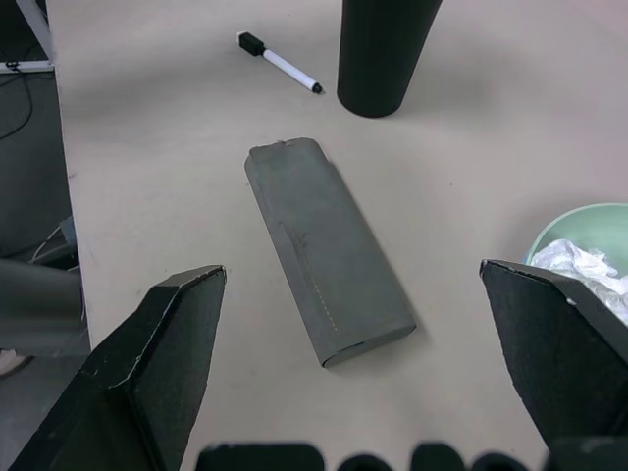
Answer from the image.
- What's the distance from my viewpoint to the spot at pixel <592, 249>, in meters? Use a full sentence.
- In camera coordinates, the spot at pixel <592, 249> has a depth of 0.250m.
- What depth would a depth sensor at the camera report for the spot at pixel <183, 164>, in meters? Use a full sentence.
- The z-distance from the camera to the spot at pixel <183, 164> is 0.296m.
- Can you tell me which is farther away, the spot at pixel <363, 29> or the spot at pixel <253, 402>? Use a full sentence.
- Of the spot at pixel <363, 29> and the spot at pixel <253, 402>, the camera is farther from the spot at pixel <363, 29>.
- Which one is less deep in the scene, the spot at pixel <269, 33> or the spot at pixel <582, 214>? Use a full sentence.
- Checking the spot at pixel <269, 33> against the spot at pixel <582, 214>, the one with less depth is the spot at pixel <582, 214>.
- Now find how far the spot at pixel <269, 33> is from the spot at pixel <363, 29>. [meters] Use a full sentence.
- Measured point to point, the spot at pixel <363, 29> and the spot at pixel <269, 33> are 0.158m apart.
